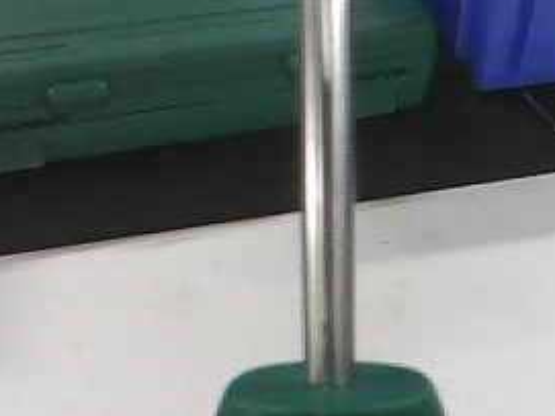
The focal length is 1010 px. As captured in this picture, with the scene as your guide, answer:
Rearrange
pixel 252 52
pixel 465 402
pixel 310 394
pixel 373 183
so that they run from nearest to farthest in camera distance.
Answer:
pixel 310 394
pixel 465 402
pixel 252 52
pixel 373 183

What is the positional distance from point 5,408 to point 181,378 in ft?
0.33

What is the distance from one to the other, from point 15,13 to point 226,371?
0.28m

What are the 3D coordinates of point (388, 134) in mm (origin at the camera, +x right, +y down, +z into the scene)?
(81, -54, 731)

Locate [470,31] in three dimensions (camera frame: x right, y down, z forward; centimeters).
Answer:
(14.1, -12.9, 74.0)

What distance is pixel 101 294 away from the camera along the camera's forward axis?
2.137 ft

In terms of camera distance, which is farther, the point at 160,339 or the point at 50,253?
the point at 50,253

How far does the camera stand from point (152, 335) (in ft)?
2.05

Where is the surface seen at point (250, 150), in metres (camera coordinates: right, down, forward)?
(-0.018, -0.040, 0.712)

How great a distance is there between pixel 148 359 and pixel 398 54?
272 mm

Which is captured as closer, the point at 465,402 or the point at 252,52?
the point at 465,402

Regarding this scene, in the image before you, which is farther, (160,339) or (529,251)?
(529,251)

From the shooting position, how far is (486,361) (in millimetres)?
611

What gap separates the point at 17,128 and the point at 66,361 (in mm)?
155

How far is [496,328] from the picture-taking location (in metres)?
0.63

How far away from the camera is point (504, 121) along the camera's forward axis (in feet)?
2.46

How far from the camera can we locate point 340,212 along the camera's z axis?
11.7 centimetres

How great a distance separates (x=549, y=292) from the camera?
0.66 m

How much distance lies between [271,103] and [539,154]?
0.680 ft

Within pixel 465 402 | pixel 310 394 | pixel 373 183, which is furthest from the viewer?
pixel 373 183

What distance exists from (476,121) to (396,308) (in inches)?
7.03

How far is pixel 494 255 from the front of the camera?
26.86 inches

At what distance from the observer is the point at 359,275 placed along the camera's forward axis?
2.184 ft
